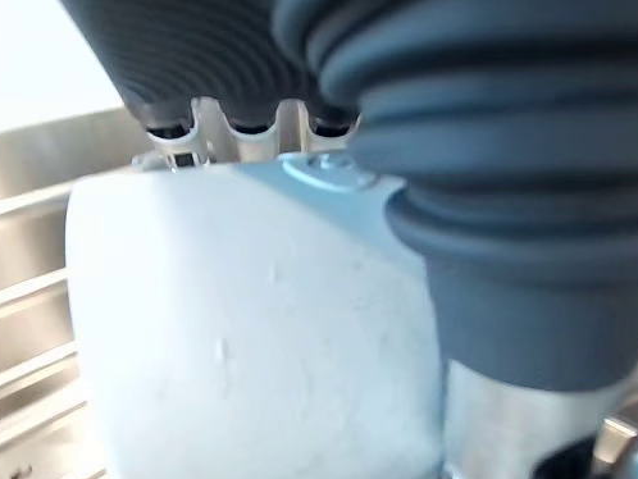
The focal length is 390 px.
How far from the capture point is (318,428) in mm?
59

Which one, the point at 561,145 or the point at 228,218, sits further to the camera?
the point at 228,218

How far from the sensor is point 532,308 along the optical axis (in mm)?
52

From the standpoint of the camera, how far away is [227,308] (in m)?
0.062

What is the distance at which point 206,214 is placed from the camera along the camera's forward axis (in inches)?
2.84

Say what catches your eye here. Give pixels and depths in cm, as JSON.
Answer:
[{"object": "cup", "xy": [259, 370], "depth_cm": 5.9}]

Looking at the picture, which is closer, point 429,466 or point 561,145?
point 561,145

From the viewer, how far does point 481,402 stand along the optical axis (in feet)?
0.200

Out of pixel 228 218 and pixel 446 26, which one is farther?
pixel 228 218

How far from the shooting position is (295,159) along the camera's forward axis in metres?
0.087

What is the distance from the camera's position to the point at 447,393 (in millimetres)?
66

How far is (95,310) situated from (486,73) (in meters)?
0.065

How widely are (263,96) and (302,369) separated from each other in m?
0.058

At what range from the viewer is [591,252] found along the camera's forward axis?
0.157ft

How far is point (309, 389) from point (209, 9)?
0.062 m

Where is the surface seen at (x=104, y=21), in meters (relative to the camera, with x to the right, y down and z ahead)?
(-0.034, -0.035, 0.064)

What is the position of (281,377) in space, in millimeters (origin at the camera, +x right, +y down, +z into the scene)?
(-6, 21, 59)
